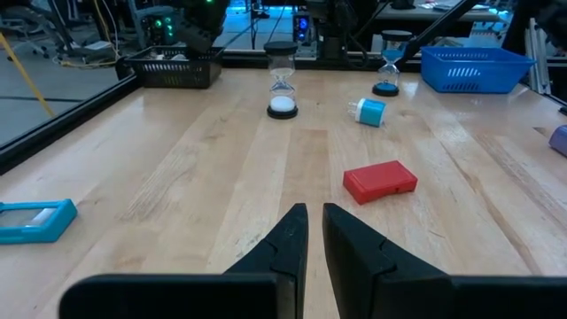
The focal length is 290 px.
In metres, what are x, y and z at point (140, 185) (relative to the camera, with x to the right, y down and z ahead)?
(-0.147, 0.023, 0.288)

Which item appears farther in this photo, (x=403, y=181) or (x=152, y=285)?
(x=403, y=181)

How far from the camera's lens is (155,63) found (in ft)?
1.65

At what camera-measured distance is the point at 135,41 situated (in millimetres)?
3956

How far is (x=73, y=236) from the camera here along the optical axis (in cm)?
23.2

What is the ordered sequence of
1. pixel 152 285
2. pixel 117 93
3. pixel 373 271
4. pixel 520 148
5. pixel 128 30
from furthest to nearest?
pixel 128 30 > pixel 117 93 > pixel 520 148 > pixel 373 271 > pixel 152 285

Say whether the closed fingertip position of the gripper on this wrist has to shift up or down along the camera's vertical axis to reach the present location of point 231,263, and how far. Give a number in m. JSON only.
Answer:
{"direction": "down", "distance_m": 0.055}

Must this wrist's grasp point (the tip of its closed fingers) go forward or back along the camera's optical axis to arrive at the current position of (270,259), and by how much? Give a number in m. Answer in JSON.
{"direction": "back", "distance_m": 0.045}

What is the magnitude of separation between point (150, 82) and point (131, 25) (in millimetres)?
4214

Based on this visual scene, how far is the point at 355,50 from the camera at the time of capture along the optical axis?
0.63 m

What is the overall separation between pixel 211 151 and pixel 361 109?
20.4 centimetres

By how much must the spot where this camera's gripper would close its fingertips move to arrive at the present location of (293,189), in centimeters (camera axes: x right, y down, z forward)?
(-0.2, 0.7, 17.3)

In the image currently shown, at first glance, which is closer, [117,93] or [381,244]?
[381,244]

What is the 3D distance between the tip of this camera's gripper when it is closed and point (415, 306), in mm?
67

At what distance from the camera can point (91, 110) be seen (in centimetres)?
42.4

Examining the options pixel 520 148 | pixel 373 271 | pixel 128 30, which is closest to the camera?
pixel 373 271

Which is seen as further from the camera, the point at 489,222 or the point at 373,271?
the point at 489,222

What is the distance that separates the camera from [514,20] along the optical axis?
541 mm

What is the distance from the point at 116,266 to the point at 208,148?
0.560 ft

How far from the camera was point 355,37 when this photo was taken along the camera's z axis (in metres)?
0.61

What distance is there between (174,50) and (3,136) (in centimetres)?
239.0

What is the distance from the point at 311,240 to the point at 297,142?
15.8 cm

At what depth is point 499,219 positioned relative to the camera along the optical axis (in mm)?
245

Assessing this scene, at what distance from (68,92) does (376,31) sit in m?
3.12

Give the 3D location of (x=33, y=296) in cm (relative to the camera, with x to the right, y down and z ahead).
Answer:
(-16.7, 8.8, 18.8)

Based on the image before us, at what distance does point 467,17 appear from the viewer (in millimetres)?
844

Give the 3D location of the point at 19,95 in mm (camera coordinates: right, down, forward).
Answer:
(-2569, -648, 2736)
